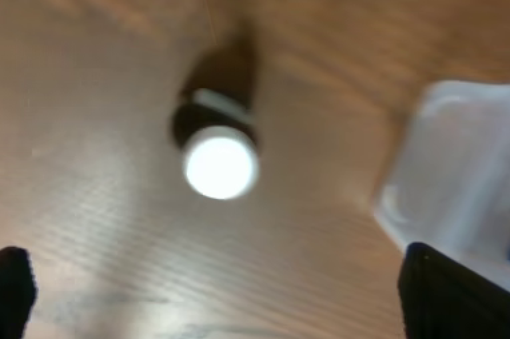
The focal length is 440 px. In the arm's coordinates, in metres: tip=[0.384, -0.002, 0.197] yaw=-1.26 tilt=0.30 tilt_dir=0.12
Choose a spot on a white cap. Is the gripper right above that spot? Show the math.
White cap: at (219, 163)
Going straight down, the gripper lands at: (190, 155)
Error right in the picture ≈ 0.013 m
Error up in the picture ≈ -0.003 m
Picture right, in the arm's axes = (cos(yaw), sin(yaw)) = (cos(-1.26), sin(-1.26)) = (0.306, -0.952)
Picture up, in the arm's axes = (-sin(yaw), cos(yaw)) = (0.952, 0.306)
Move = error right × picture right + error up × picture up = 0.013 × (0.306, -0.952) + (-0.003) × (0.952, 0.306) = (0.001, -0.013) m
New position = tip + move = (0.384, -0.002) + (0.001, -0.013) = (0.385, -0.015) m
Length of the move = √(0.001² + (-0.013)²) = 0.013 m
Lined up (within 0.02 m)? 0.013 < 0.02, so yes
